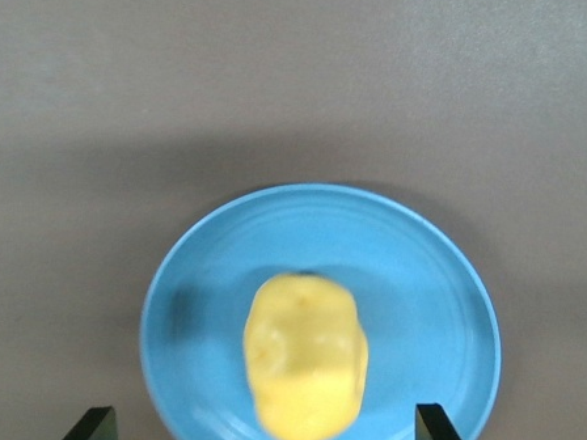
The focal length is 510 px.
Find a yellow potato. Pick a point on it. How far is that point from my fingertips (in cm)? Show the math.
Where the fingertips would meet: at (267, 418), depth ~ 16.4 cm
Yellow potato: at (305, 356), depth ~ 23.7 cm
Ahead = object depth - fingertip depth = 23.7 - 16.4 = 7.3 cm
Right of the fingertips ~ 1.3 cm
Down from the fingertips ~ -0.2 cm
Total distance = sqrt(ahead**2 + right**2 + down**2) = sqrt(7.3**2 + 1.3**2 + (-0.2)**2) = 7.4 cm
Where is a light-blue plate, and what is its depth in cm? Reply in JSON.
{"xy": [435, 297], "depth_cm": 27.0}
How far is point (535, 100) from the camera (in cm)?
24.9
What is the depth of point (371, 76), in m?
0.257
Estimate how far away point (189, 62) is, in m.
0.267
